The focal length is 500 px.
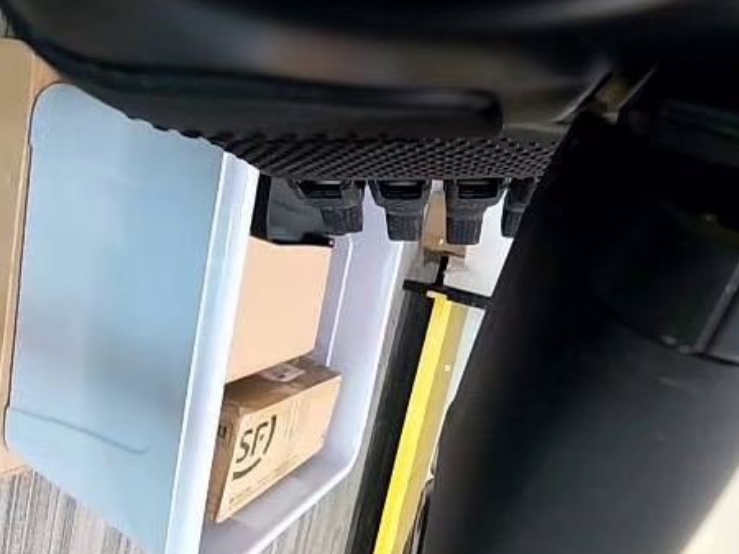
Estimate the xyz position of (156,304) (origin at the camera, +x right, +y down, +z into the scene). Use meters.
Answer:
(-0.184, 0.025, 0.466)

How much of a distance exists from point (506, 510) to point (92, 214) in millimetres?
536

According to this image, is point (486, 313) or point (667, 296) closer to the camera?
point (667, 296)

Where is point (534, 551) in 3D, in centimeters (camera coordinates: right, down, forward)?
(2.2, 3.7, 6.4)

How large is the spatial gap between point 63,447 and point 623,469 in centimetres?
59.4

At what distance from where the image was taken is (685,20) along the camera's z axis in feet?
0.138

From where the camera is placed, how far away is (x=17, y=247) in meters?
0.562

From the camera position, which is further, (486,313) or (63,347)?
(63,347)

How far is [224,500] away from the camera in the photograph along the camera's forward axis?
0.614 meters

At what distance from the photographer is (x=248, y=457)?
0.633 metres

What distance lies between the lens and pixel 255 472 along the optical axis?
65.7 cm

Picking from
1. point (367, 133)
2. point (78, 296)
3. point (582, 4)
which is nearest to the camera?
point (582, 4)

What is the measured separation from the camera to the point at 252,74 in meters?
0.055

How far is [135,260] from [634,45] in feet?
1.627

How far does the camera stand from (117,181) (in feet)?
1.630

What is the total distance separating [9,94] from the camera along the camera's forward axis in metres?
0.568

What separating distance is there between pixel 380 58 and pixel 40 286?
595 mm

